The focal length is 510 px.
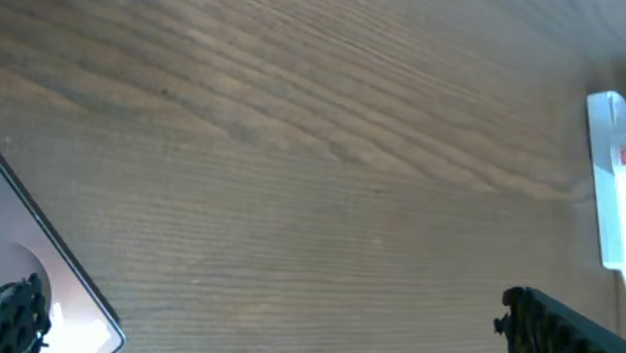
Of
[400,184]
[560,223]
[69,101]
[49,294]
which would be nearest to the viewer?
[49,294]

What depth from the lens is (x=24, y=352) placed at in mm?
87

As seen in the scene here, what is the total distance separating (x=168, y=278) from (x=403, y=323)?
0.188 m

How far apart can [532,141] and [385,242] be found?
0.247 meters

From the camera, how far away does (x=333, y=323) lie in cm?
33.8

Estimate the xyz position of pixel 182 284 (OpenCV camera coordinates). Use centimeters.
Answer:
(-7.0, 5.7, 27.3)

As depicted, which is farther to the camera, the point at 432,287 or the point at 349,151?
the point at 432,287

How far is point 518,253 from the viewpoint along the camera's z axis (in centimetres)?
49.3

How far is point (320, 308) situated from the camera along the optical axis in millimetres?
333

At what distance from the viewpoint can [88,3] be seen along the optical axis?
0.823 feet

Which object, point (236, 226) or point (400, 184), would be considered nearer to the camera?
point (236, 226)

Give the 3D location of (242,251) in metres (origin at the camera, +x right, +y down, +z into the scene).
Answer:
(-0.042, 0.043, 0.299)

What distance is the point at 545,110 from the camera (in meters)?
0.559

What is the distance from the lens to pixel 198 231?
0.282 m

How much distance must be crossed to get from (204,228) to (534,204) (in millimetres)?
365

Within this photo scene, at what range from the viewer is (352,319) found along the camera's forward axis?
35.0 cm

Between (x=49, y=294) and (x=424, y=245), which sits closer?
(x=49, y=294)

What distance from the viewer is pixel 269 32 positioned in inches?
12.83

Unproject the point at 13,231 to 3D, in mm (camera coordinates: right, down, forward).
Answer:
(-129, 24, 214)

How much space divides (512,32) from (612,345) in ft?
1.707

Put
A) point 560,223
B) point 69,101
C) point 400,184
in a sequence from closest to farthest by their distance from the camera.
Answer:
1. point 69,101
2. point 400,184
3. point 560,223

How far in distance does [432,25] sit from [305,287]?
0.845 ft

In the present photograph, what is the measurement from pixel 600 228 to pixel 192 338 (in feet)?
1.677
